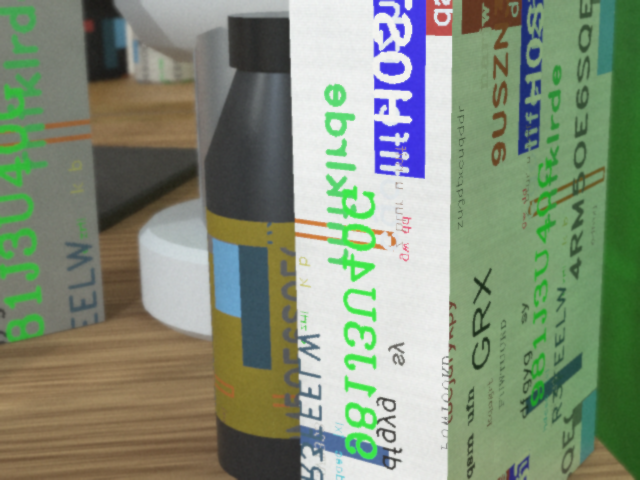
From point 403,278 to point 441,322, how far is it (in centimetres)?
1.2

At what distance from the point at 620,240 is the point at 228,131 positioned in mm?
611

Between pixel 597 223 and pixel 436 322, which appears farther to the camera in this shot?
pixel 597 223

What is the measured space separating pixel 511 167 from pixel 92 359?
8.08 inches

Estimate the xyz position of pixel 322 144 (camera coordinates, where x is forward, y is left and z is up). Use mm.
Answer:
(230, -1, 20)

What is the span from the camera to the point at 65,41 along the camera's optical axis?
0.399 metres

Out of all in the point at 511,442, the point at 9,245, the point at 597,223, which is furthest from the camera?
the point at 9,245

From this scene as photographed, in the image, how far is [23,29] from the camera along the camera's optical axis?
0.389m

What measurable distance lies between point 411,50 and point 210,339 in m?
0.215

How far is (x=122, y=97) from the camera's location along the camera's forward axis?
120.6 cm

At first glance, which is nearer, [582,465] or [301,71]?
[301,71]

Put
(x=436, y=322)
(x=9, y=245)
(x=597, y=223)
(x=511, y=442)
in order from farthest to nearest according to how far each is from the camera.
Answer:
(x=9, y=245), (x=597, y=223), (x=511, y=442), (x=436, y=322)

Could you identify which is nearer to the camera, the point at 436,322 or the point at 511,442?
the point at 436,322

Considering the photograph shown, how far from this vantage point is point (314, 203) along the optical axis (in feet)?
0.770

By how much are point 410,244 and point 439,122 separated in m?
0.026

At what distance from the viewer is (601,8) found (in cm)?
27.2

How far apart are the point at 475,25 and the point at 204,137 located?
21.9cm

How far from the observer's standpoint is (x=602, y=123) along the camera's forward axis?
283mm

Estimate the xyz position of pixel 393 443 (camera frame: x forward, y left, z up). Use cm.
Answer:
(23.7, -1.6, -4.4)

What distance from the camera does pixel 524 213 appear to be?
0.814 ft

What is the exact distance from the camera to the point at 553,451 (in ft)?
0.931

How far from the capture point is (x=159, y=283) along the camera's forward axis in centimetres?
41.6

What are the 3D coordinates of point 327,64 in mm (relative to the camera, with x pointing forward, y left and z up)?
(225, -2, 36)
